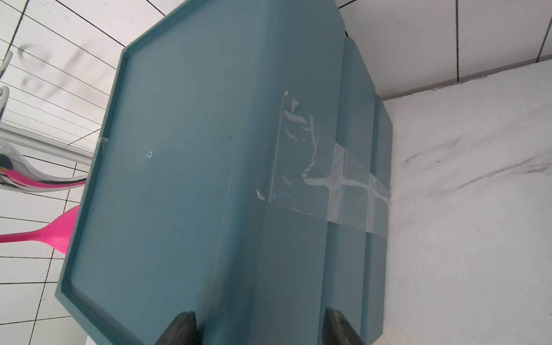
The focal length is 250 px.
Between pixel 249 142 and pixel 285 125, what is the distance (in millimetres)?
20

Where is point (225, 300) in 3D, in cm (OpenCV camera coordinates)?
(-1.7, 4.1, 8.3)

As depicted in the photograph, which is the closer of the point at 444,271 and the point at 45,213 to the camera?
the point at 444,271

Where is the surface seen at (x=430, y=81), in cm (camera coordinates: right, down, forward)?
(16.6, -9.1, 28.7)

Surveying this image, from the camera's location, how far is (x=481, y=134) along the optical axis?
0.829ft

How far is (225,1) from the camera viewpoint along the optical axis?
0.484ft

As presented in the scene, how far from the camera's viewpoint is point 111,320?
13.4 cm

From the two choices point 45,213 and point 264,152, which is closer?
point 264,152

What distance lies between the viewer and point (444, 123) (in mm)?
273

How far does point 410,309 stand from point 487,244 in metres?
0.085

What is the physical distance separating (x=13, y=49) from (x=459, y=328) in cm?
57.3

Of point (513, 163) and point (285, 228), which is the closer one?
point (285, 228)

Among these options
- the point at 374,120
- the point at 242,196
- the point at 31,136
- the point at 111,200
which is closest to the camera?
the point at 242,196

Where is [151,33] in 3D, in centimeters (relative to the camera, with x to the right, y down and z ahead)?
(-10.0, -10.3, 19.7)

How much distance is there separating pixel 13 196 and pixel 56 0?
0.565m

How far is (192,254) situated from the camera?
11.0 centimetres

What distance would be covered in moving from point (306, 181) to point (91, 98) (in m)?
0.442

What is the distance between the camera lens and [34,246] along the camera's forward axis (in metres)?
0.573

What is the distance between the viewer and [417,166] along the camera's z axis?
0.903 ft

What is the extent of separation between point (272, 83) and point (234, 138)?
0.027m

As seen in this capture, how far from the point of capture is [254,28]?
124 millimetres

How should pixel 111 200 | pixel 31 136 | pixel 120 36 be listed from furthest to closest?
pixel 31 136
pixel 120 36
pixel 111 200

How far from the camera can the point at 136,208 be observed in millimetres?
150
